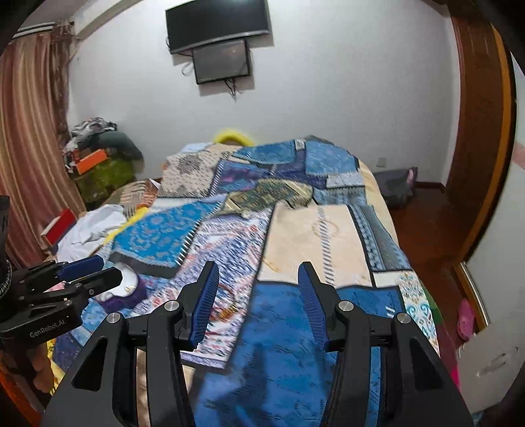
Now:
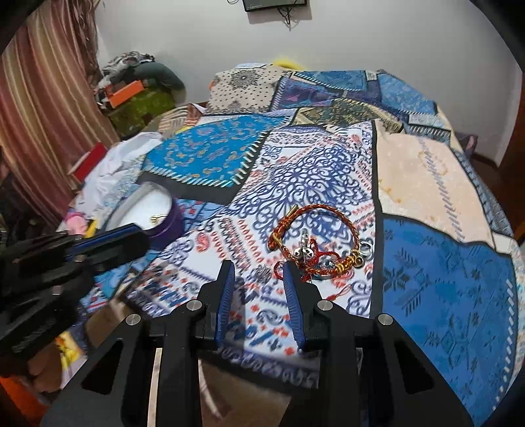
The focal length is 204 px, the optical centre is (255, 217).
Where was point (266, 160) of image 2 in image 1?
[198, 246]
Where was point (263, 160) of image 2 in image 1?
[196, 246]
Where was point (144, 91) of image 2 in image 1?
[107, 160]
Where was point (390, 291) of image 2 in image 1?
[250, 324]
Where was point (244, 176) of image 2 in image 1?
[183, 258]
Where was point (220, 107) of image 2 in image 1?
[171, 190]
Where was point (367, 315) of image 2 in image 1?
[235, 335]
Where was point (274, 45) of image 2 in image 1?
[221, 117]
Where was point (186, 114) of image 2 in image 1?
[144, 189]
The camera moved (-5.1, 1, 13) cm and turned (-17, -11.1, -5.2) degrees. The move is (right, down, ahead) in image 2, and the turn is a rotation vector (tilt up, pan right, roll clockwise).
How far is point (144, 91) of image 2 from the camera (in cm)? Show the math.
In image 1: (107, 160)
Lens distortion: too large to triangulate
Estimated depth ~ 116.8 cm
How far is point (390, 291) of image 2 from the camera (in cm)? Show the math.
In image 1: (250, 324)
Lens distortion: too large to triangulate
Estimated depth ~ 9.5 cm
